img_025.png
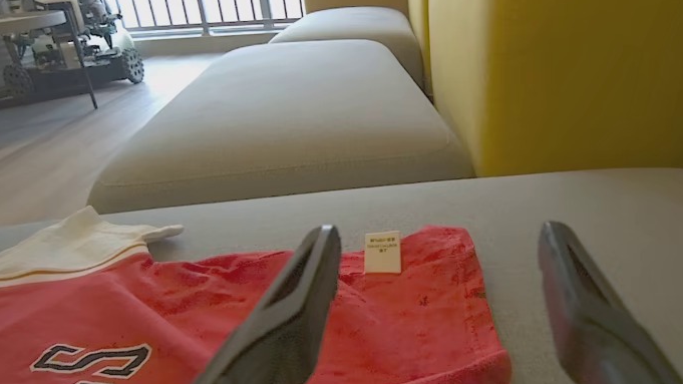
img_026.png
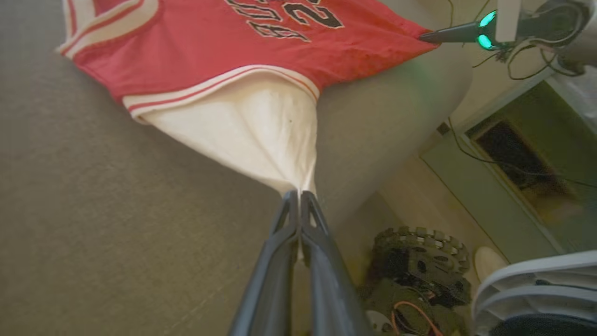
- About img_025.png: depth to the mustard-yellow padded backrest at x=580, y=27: 56.7 centimeters
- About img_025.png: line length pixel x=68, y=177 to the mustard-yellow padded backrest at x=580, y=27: 163.6 centimeters
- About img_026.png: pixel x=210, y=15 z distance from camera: 21.5 centimeters
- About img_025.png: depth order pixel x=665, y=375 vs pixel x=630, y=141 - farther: pixel x=630, y=141
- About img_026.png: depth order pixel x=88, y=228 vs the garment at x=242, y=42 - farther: the garment at x=242, y=42
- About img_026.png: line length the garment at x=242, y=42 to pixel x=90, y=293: 21.2 centimeters
